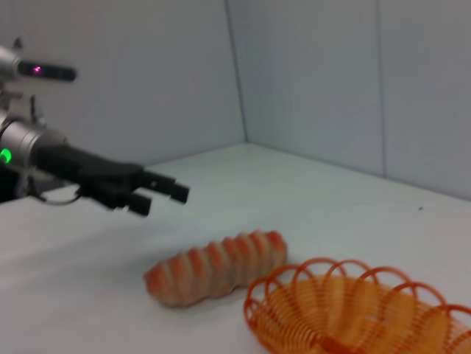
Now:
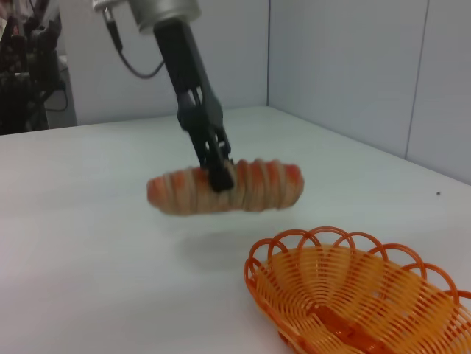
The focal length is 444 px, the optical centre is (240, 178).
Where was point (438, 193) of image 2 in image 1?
[419, 209]
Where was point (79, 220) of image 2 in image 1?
[76, 282]
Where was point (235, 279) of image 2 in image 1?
[237, 320]
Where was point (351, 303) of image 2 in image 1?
[351, 329]
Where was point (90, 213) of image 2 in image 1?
[86, 273]
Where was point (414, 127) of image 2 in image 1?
[388, 147]
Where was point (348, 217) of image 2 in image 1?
[338, 243]
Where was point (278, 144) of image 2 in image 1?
[262, 179]
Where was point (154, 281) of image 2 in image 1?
[157, 333]
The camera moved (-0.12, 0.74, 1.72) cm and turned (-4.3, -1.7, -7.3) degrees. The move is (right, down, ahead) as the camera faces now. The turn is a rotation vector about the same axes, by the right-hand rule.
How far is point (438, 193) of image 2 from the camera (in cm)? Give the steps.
Same point in image 1: (419, 209)
Lens distortion: small
Corrected for the turn = (419, 209) rotated by (4.3, 1.7, 7.3) degrees = (430, 199)
Disparity in x = 430 - 438 = -8 px, too small to triangulate
Depth: about 54.8 cm
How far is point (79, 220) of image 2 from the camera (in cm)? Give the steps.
Same point in image 1: (76, 282)
Lens distortion: small
Corrected for the turn = (76, 282) rotated by (4.3, 1.7, 7.3) degrees = (83, 226)
Disparity in y = 226 - 220 = 6 px, too small to triangulate
Depth: about 48.9 cm
